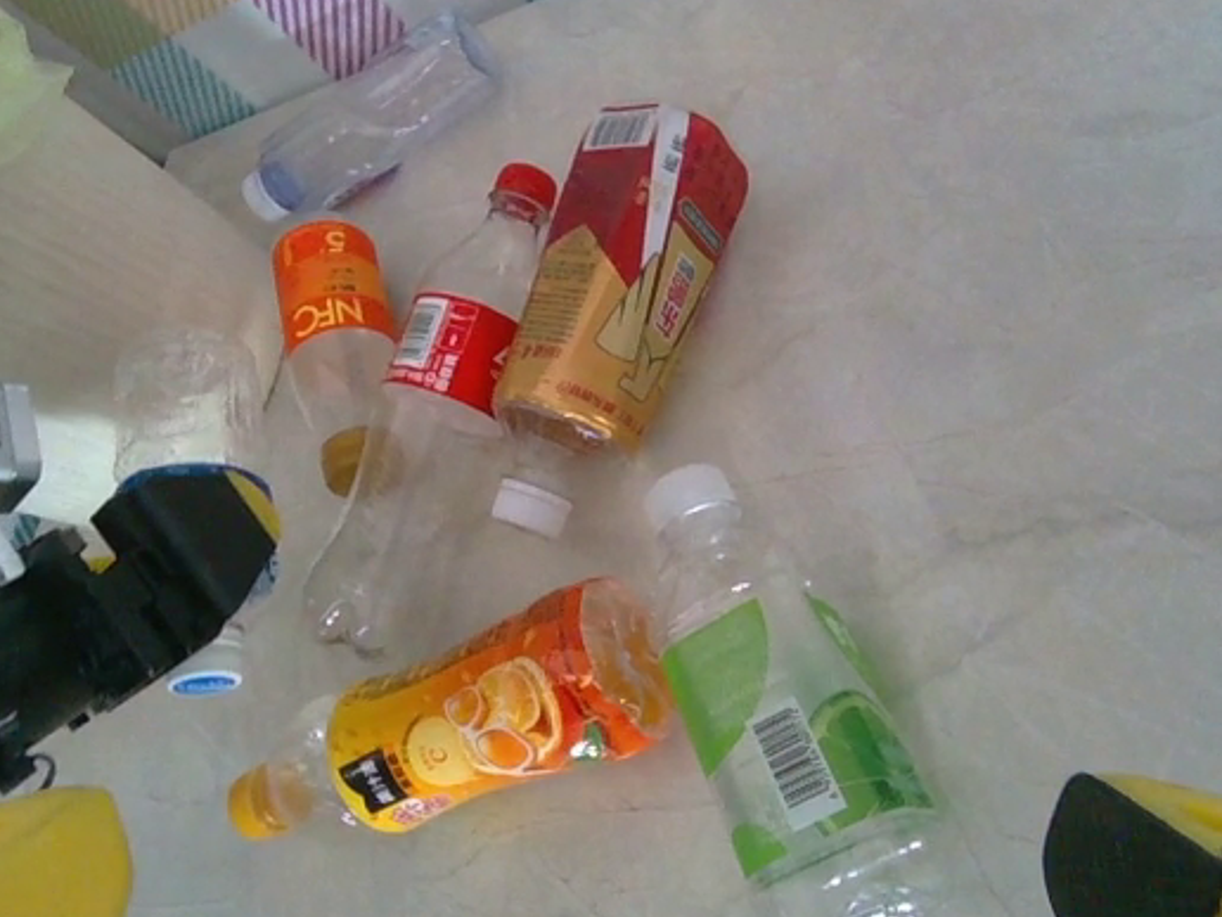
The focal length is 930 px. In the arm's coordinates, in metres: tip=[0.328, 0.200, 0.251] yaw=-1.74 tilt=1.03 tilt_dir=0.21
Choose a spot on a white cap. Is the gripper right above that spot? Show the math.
White cap: at (522, 505)
Going straight down, the gripper lands at: (1005, 897)
Error right in the picture ~ -0.146 m
Error up in the picture ~ 0.147 m
Picture right, in the arm's axes = (cos(yaw), sin(yaw)) = (cos(-1.74), sin(-1.74)) = (-0.168, -0.986)
Picture up, in the arm's axes = (-sin(yaw), cos(yaw)) = (0.986, -0.168)
Move = error right * picture right + error up * picture up = -0.146 * (-0.168, -0.986) + 0.147 * (0.986, -0.168) = (0.169, 0.119) m
Goal = tip + move = (0.328, 0.200) + (0.169, 0.119) = (0.497, 0.319) m
Length of the move = sqrt(0.169**2 + 0.119**2) = 0.207 m
Lined up (within 0.02 m)? 0.207 >= 0.02, so no
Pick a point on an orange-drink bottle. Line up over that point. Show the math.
Orange-drink bottle: at (552, 690)
Going straight down, the gripper lands at: (1005, 897)
Error right in the picture ~ -0.120 m
Error up in the picture ~ 0.066 m
Picture right, in the arm's axes = (cos(yaw), sin(yaw)) = (cos(-1.74), sin(-1.74)) = (-0.168, -0.986)
Picture up, in the arm's axes = (-sin(yaw), cos(yaw)) = (0.986, -0.168)
Move = error right * picture right + error up * picture up = -0.120 * (-0.168, -0.986) + 0.066 * (0.986, -0.168) = (0.085, 0.107) m
Goal = tip + move = (0.328, 0.200) + (0.085, 0.107) = (0.413, 0.307) m
Length of the move = sqrt(0.085**2 + 0.107**2) = 0.137 m
Lined up before moving (within 0.02 m)? 0.137 >= 0.02, so no
